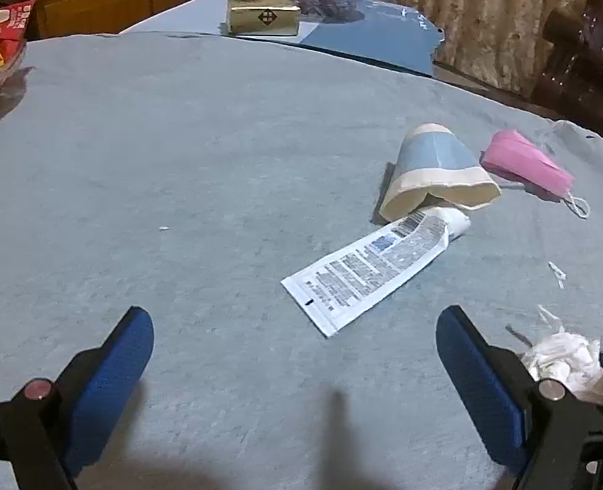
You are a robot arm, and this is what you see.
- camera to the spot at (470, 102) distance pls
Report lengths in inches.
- about 17.0 in
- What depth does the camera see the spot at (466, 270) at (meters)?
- about 0.239 m
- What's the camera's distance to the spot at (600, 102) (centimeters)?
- about 106.6 cm
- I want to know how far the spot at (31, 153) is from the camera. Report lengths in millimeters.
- about 297 mm
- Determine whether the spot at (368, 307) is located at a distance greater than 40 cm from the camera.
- no
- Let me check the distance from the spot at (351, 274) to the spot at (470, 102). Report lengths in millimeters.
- about 339 mm
